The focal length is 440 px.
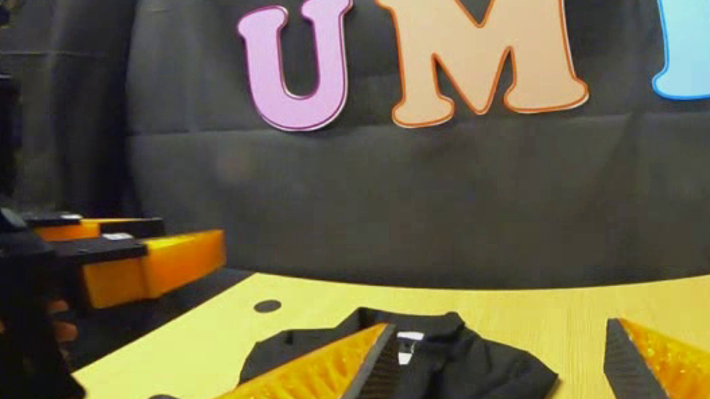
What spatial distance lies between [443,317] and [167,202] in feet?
2.700

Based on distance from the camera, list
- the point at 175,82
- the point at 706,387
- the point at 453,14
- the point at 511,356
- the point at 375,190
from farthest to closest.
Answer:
the point at 175,82 > the point at 375,190 > the point at 453,14 > the point at 511,356 > the point at 706,387

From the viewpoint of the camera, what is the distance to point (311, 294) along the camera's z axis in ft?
2.778

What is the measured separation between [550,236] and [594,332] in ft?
0.838

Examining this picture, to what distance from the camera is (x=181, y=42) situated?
1025mm

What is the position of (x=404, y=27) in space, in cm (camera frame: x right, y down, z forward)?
(7.8, -35.8, 76.1)

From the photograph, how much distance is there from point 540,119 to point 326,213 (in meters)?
0.469

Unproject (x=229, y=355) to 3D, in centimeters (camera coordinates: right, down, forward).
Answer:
(-20.7, 26.5, 62.5)

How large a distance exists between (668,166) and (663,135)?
0.062 m

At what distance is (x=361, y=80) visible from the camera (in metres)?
0.818

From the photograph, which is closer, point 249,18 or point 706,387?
point 706,387

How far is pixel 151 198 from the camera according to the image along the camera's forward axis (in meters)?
1.156

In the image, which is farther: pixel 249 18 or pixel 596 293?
pixel 249 18

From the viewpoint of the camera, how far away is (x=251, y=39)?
91.5 cm

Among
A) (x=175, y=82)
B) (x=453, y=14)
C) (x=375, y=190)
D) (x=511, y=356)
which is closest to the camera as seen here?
(x=511, y=356)

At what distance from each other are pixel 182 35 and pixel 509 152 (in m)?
0.874

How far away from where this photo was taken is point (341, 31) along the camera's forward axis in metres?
0.813

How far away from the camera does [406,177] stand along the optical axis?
823mm

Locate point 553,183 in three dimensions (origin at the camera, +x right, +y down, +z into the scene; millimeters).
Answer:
(338, -29, 708)

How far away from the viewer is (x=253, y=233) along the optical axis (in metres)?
1.008

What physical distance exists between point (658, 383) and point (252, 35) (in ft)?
3.262

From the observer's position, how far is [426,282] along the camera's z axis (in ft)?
2.811
